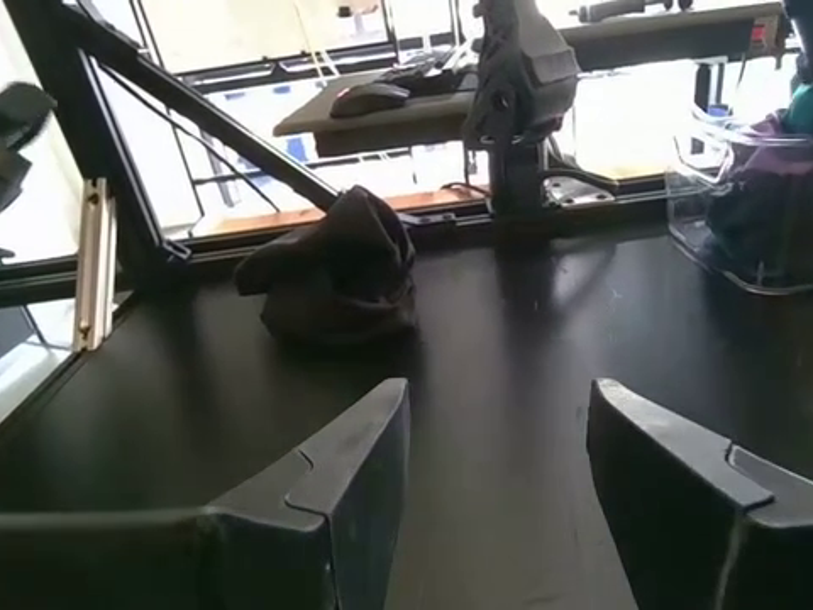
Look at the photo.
Question: How far left or right should I steer the arm to line up with the black towel at (329, 271)?
Answer: left by 9.0 centimetres

Question: What forward distance along the gripper's pointing direction separates the fingertips from the black towel at (329, 271)?
Answer: 25.1 centimetres

